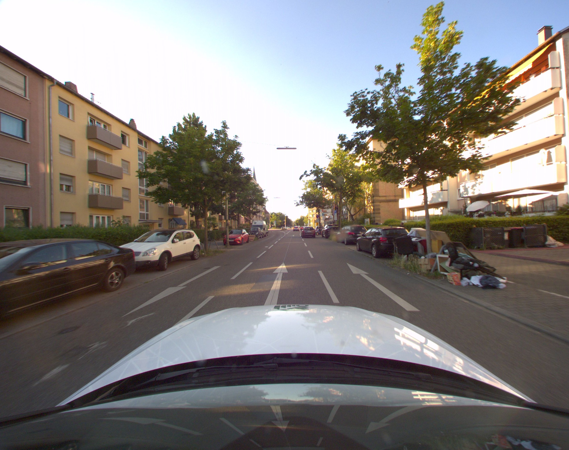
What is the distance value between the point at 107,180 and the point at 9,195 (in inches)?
273

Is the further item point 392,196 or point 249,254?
point 392,196

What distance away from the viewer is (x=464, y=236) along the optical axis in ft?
37.9

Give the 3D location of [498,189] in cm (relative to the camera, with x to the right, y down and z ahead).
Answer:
(1518, -241, 1538)

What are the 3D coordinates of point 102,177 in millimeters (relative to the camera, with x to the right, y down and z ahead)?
(-16283, -3986, 18657)

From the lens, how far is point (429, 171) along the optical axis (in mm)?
6570

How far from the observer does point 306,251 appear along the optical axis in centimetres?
1297

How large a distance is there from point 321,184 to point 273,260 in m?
13.2

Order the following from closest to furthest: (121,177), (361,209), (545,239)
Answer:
1. (545,239)
2. (121,177)
3. (361,209)

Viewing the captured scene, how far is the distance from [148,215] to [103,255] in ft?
74.2

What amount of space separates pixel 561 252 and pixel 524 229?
272 centimetres

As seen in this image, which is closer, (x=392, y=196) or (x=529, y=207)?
(x=529, y=207)

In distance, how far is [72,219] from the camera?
1620 centimetres

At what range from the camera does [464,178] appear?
20385 mm

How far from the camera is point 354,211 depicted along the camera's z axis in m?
34.6

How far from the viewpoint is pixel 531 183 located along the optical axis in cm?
1341

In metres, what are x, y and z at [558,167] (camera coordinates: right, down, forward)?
(15.52, -3.19, 12.26)

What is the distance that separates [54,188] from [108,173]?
391 centimetres

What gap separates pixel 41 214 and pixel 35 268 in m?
15.5

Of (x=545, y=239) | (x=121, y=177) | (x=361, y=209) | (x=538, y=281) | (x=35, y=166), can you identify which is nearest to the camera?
(x=538, y=281)

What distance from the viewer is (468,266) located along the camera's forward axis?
543 centimetres

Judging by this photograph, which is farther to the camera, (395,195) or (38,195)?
(395,195)

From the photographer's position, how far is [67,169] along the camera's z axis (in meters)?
15.8
